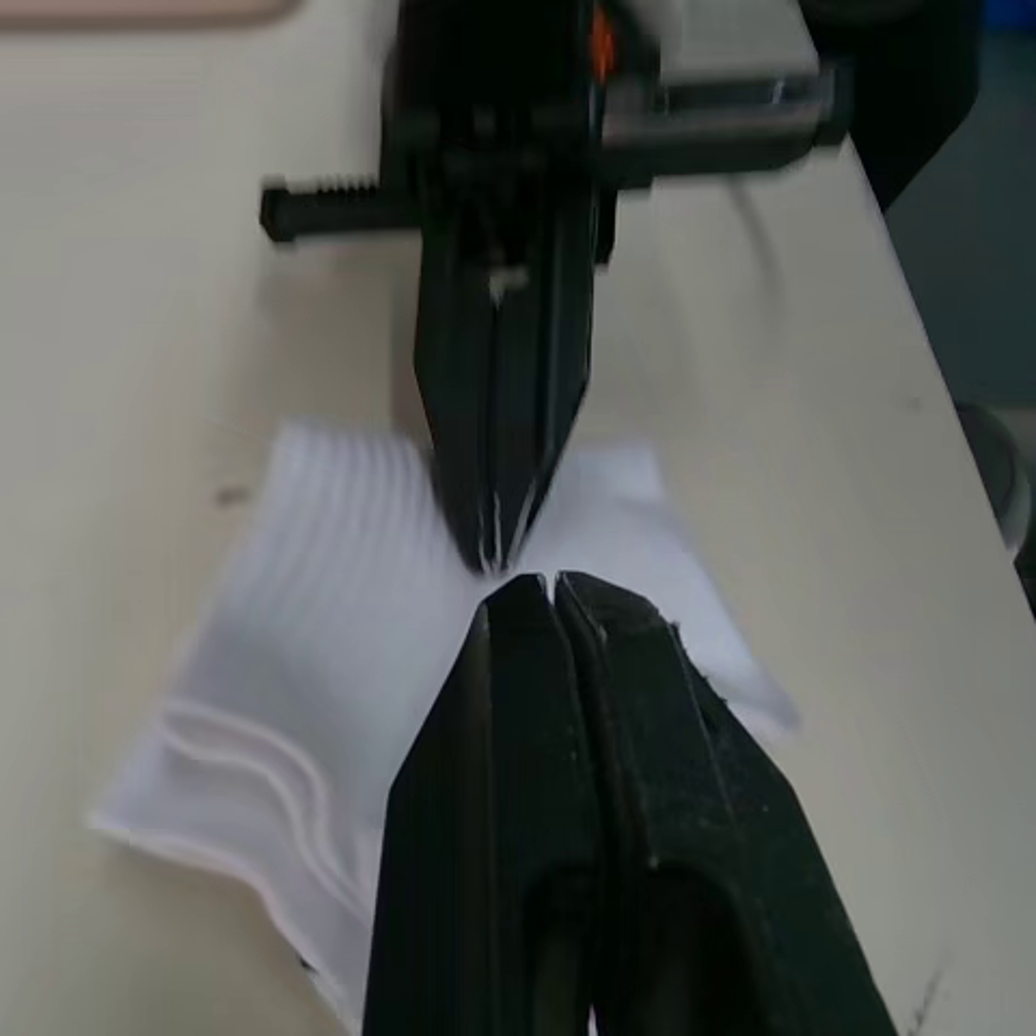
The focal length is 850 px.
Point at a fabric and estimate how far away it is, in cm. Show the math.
Position in the image: (337, 581)
Endpoints: (144, 849), (663, 492)
Size in pixels = sqrt((663 - 144)**2 + (849 - 492)**2) = 630 px
True size ~ 11.6 cm
Depth = focal length * true size / size in pixels = 850 * 11.6 / 630 = 15.7 cm
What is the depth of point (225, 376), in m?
0.191
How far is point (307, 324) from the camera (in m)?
0.201
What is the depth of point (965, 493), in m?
0.194
